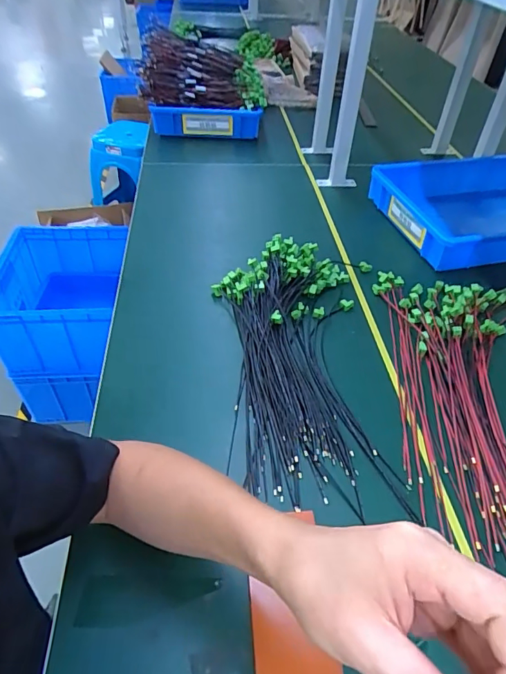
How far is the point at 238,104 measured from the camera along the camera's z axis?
3.667 ft

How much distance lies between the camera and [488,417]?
58.1cm

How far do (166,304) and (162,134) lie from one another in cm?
55.0

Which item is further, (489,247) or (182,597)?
(489,247)

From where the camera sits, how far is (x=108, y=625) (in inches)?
15.50

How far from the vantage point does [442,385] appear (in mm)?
603

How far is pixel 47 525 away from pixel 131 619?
0.115m

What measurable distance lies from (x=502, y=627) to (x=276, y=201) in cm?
88.8

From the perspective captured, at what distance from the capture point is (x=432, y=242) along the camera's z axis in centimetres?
77.3

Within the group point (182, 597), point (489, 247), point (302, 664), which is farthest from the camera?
point (489, 247)

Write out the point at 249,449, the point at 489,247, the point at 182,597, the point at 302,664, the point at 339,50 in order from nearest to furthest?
the point at 302,664 → the point at 182,597 → the point at 249,449 → the point at 489,247 → the point at 339,50

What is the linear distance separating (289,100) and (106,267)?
0.731 m

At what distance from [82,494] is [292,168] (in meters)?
0.884

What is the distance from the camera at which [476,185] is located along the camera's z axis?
1033 millimetres

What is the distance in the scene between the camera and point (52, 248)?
1.244 metres

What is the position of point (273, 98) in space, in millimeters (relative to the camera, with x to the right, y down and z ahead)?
(61, -710, 1338)

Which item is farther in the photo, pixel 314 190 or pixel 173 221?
pixel 314 190

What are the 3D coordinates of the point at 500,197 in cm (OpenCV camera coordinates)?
(55.2, -31.2, 100.2)

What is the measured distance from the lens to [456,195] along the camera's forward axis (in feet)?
3.272

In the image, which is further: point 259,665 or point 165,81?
point 165,81

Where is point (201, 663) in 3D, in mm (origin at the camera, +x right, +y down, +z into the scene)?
(-43, 276, 380)

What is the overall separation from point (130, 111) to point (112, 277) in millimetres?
924

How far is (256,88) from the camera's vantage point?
1128mm
